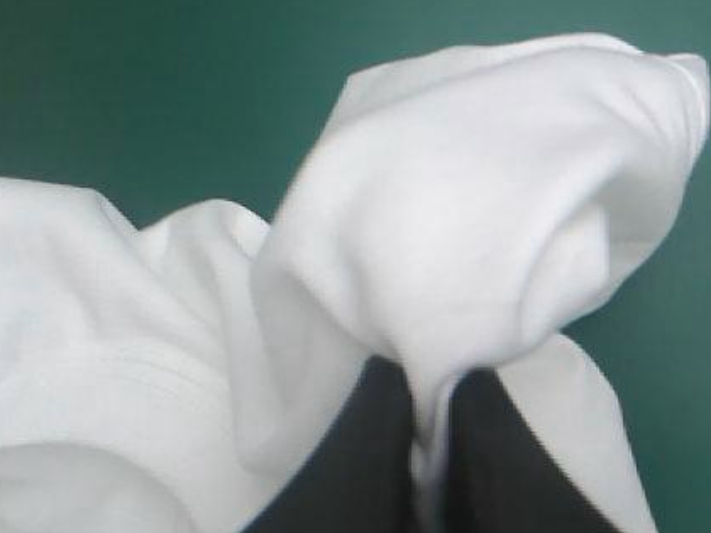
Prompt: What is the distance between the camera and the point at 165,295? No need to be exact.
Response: About 22 centimetres.

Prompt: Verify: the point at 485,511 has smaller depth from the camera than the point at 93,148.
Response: Yes.

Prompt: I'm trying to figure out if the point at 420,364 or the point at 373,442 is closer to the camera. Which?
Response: The point at 373,442.

